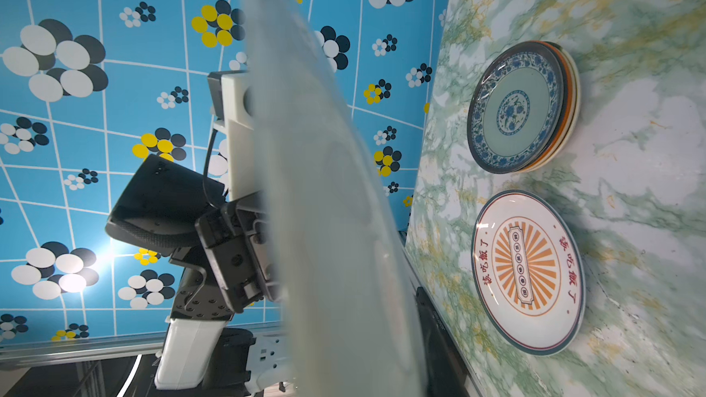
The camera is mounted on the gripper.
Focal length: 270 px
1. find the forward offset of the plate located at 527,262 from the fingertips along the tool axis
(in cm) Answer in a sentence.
Depth-wise, along the approach, the plate located at 527,262 lies in front of the fingers by 18.6 cm.
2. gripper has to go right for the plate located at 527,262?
Yes.
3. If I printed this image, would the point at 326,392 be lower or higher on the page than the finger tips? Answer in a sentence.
In the image, the point at 326,392 appears lower than the finger tips.
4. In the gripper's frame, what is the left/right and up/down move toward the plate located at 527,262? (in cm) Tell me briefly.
The gripper should go 16.9 cm right and 15.0 cm down.
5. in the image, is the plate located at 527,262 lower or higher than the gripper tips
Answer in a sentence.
In the image, the plate located at 527,262 appears higher than the gripper tips.
